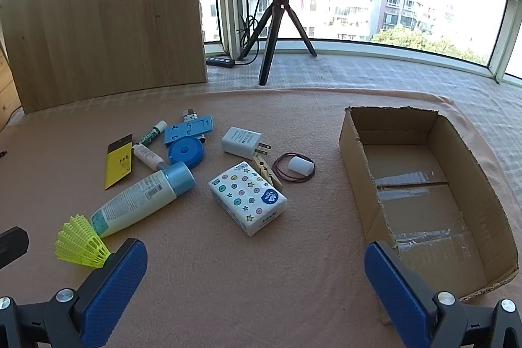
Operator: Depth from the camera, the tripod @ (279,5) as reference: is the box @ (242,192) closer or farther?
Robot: closer
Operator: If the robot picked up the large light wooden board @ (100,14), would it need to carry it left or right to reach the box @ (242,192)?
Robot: right
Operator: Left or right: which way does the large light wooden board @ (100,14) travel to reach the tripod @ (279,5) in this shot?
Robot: right
